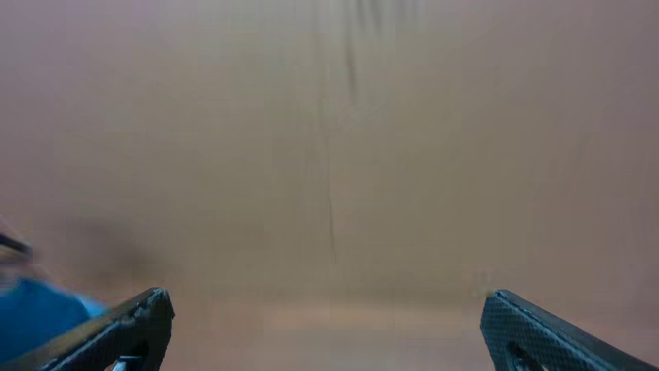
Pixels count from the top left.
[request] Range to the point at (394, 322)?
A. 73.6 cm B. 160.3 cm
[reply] A. 73.6 cm
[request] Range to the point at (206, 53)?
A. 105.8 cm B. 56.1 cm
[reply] B. 56.1 cm
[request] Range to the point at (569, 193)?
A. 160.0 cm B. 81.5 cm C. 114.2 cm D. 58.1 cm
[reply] D. 58.1 cm
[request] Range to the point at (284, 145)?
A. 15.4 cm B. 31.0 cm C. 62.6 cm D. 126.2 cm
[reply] C. 62.6 cm
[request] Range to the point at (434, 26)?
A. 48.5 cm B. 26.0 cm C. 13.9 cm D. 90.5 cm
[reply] A. 48.5 cm
